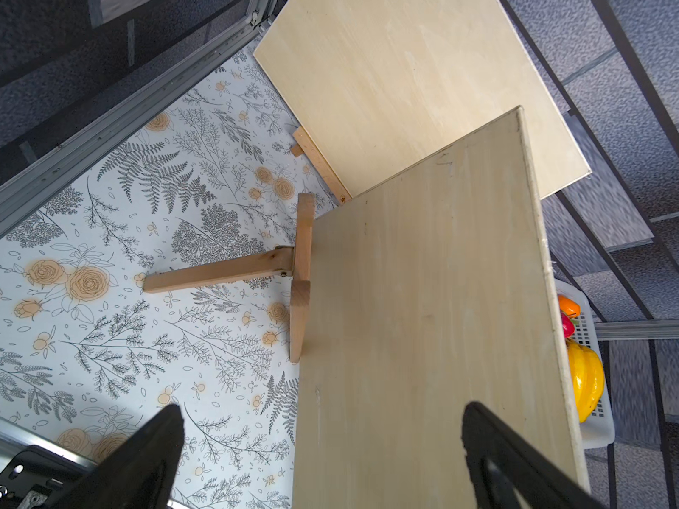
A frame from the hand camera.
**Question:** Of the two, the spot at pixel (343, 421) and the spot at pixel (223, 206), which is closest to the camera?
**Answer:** The spot at pixel (343, 421), by the look of it.

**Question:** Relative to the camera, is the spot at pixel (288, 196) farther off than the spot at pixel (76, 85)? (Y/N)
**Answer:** Y

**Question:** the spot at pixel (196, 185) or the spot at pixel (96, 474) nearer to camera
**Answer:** Looks like the spot at pixel (96, 474).

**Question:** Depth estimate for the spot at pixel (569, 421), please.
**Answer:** The camera is 178 mm from the spot at pixel (569, 421).

